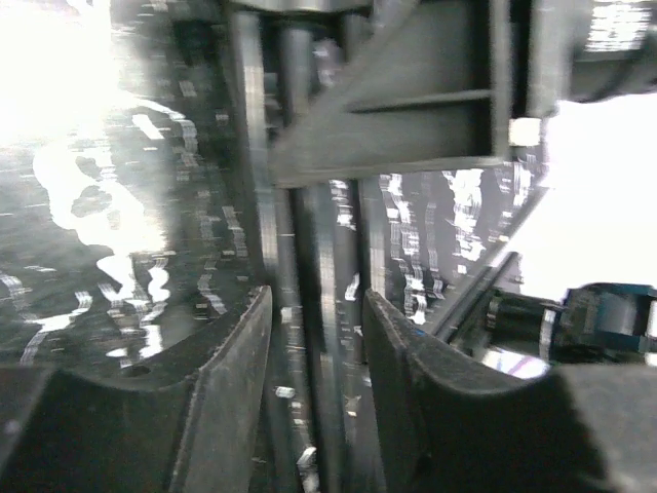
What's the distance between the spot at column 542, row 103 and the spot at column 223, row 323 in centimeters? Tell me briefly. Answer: Roughly 12.2 cm in a straight line.
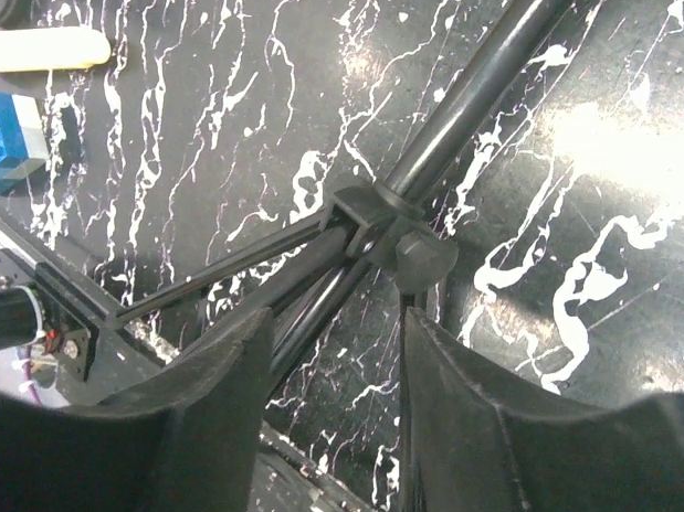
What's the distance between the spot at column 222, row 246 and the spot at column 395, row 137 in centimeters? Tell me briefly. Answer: Roughly 15.7 cm in a straight line.
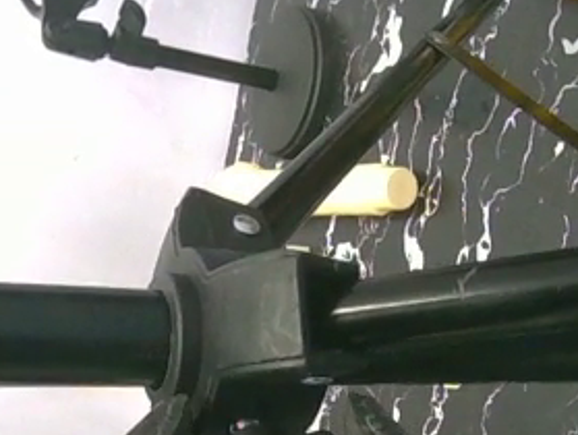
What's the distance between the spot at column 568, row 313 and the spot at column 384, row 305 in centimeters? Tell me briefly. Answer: Roughly 2.9 cm in a straight line.
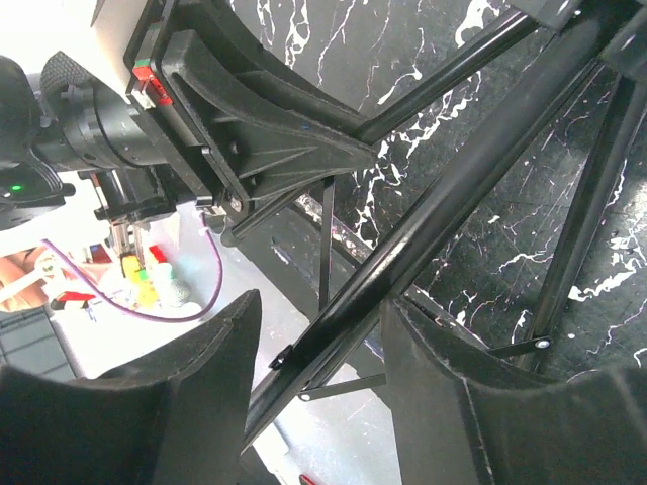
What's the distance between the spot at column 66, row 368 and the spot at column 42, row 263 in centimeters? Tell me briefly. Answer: Roughly 123.8 cm in a straight line.
